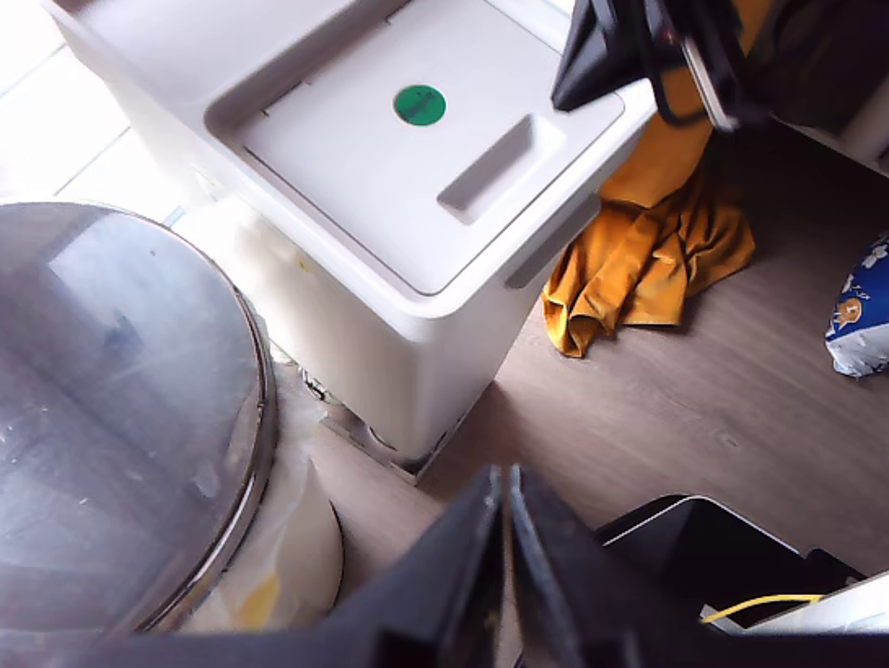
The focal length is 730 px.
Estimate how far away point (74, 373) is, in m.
0.41
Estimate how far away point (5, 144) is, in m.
1.28
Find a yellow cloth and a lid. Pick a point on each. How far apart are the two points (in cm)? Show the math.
Yellow cloth: at (658, 241), depth: about 127.3 cm
Lid: at (108, 391), depth: about 40.8 cm
Offset across the image: about 53.9 cm
Depth offset = 127.3 - 40.8 = 86.5 cm
Total distance = sqrt(offset across the image^2 + depth offset^2) = sqrt(53.9^2 + 86.5^2) = 101.9 cm
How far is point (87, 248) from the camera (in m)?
0.44
